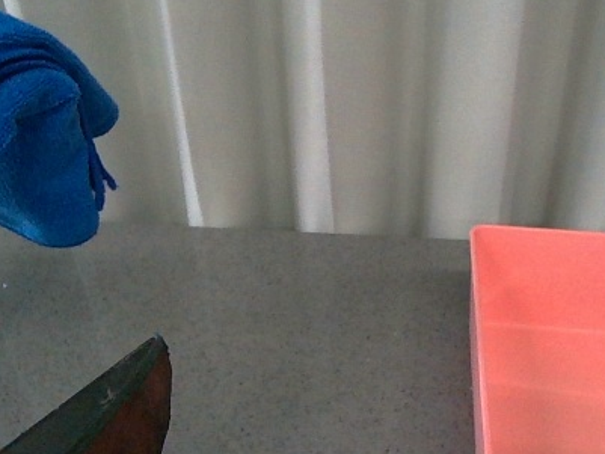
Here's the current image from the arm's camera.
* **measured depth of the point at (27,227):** 36.0 centimeters
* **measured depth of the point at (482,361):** 37.8 centimeters
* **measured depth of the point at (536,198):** 69.2 centimeters
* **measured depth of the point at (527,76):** 60.1 centimeters
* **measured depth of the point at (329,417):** 48.4 centimeters
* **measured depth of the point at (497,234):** 51.8 centimeters
